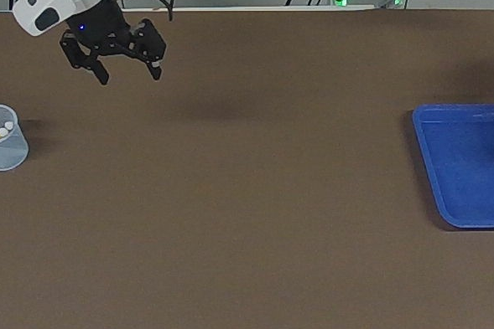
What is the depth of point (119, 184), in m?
0.970
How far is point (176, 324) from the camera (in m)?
0.827
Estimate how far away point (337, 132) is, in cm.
104.6
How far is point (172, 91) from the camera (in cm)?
110.0
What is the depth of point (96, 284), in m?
0.862
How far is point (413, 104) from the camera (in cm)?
108.0
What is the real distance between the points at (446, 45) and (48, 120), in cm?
89.6
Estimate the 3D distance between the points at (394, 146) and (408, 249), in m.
0.211
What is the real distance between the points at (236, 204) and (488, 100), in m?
0.589
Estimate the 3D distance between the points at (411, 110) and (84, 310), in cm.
72.7
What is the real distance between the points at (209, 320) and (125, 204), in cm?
25.6
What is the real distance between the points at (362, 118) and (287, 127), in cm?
16.1
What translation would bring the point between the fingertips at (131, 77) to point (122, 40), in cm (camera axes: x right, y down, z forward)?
0.3, -4.8, -8.3
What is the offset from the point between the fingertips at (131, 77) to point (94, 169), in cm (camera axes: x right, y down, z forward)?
-10.2, 16.7, 16.9
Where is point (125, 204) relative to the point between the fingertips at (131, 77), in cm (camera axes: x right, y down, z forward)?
-3.4, 22.6, 12.7
